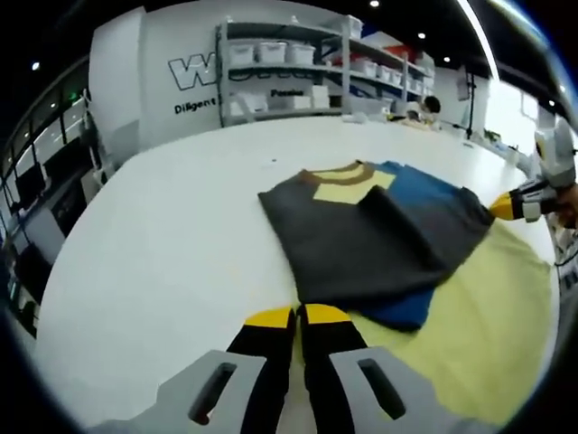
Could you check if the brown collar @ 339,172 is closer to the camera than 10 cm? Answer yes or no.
no

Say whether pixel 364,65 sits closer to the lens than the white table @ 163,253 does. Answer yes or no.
no

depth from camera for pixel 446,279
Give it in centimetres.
It's about 12.6 cm away.

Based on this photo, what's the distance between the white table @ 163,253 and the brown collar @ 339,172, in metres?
They're about 0.276 m apart.

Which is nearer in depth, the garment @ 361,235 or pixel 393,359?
Pixel 393,359 is closer to the camera.

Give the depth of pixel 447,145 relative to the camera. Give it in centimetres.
63.6 cm or so.

